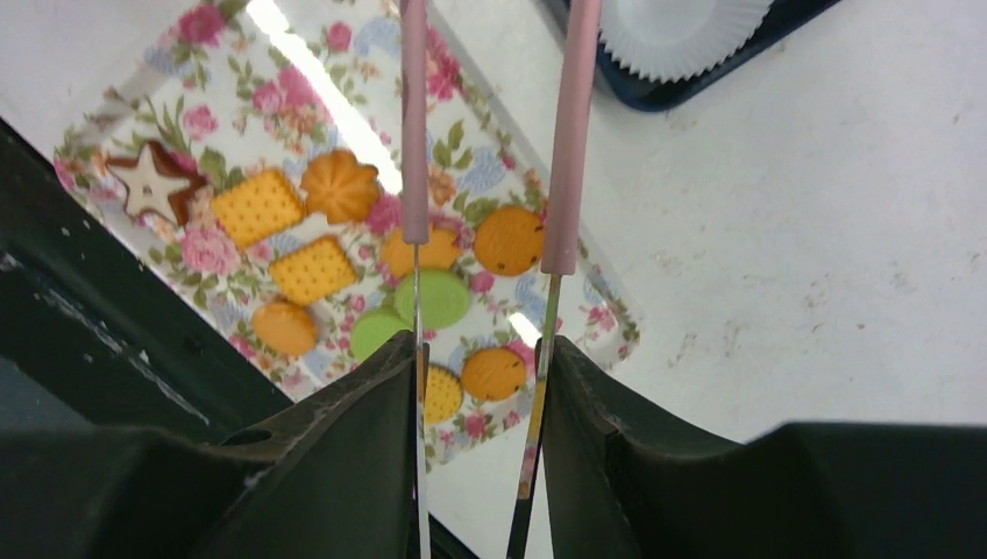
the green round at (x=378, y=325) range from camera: 31.4 centimetres
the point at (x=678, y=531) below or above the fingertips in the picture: below
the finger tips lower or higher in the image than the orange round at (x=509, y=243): lower
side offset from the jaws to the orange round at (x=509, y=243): 1.4 centimetres to the right
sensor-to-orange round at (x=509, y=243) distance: 29.4 centimetres
